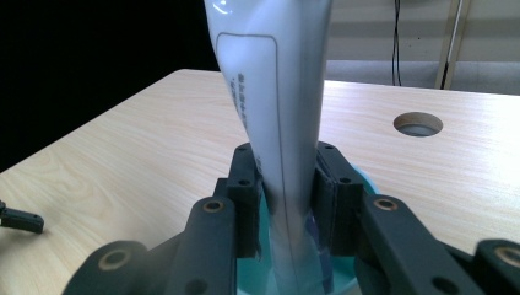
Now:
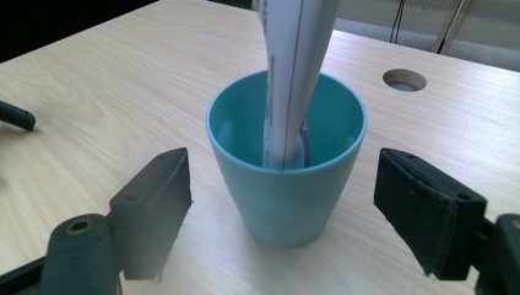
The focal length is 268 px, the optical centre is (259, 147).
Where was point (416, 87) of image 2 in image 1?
[431, 129]
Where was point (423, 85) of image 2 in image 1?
[439, 126]
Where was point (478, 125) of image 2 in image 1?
[517, 166]
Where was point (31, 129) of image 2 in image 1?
[40, 232]
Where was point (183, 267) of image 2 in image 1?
out of view
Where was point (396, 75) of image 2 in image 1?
[408, 119]
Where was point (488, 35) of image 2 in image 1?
[492, 52]
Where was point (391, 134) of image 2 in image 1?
[417, 190]
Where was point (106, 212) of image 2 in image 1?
out of view
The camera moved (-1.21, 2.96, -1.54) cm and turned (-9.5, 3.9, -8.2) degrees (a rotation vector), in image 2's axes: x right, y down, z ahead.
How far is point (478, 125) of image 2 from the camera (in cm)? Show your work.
Match in image 1: (517, 166)
Lens distortion: small
With the camera's turn undone = (517, 166) rotated by (9.5, -3.9, 8.2) degrees = (480, 155)
Parallax in y = 155 - 125 = 30 px
Pixels from centre = 155 - 147 = 8 px
Depth = (focal length * move down - pixels from centre * move ahead) / parallax = (268 * 2.96 - 8 * (-1.54)) / 30 = (793.28 - (-12.32)) / 30 = 805.6 / 30 = 26.9 cm
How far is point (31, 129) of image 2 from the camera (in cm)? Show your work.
Match in image 1: (40, 232)
Lens distortion: small
With the camera's turn undone = (40, 232) rotated by (9.5, -3.9, 8.2) degrees = (8, 155)
Parallax in y = 155 - 129 = 26 px
Pixels from centre = 155 - 147 = 8 px
Depth = (focal length * move down - pixels from centre * move ahead) / parallax = (268 * 2.96 - 8 * (-1.54)) / 26 = (793.28 - (-12.32)) / 26 = 805.6 / 26 = 31.0 cm
